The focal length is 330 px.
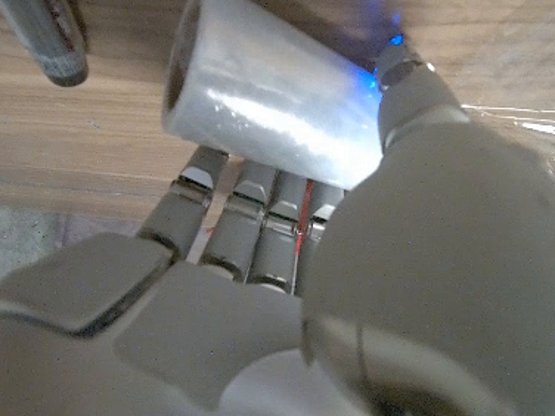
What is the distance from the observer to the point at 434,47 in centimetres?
12.5

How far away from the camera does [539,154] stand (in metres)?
0.192

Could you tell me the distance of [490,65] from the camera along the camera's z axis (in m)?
0.128

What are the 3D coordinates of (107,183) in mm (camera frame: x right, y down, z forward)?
(-203, -27, 402)

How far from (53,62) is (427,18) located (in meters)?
0.142

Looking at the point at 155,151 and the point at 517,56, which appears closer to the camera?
the point at 517,56

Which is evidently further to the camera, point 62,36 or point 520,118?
point 520,118

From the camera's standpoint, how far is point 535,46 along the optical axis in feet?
0.383

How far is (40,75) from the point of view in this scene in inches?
7.30

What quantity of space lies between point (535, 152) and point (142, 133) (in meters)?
0.259

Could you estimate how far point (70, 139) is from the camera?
27.5 cm

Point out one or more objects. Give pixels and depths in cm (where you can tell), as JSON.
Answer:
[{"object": "roll", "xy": [263, 81]}, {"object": "grey pen", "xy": [36, 0], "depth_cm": 10.8}]

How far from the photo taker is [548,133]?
0.554ft

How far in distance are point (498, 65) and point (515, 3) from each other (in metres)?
0.030

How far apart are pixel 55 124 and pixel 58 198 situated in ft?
1.179

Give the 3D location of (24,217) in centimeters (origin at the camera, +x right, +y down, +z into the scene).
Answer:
(-57.1, 2.1, 76.7)

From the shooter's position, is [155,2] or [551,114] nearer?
[155,2]

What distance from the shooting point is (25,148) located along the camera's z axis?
12.36 inches
